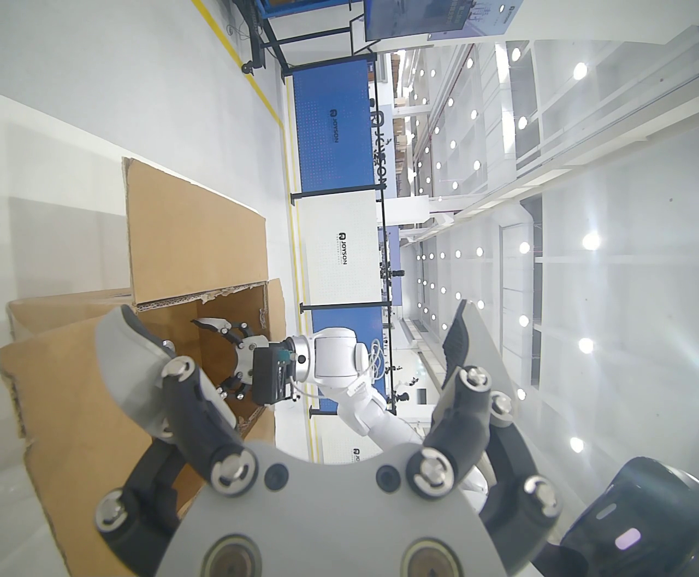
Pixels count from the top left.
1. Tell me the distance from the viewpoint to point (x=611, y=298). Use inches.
128.3 in
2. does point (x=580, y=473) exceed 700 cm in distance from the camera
No
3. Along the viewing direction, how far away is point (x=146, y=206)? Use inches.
8.0 in
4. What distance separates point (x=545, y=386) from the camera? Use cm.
435.9 cm
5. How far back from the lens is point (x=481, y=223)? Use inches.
220.4 in
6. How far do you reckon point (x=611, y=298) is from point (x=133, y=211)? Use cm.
493.5 cm
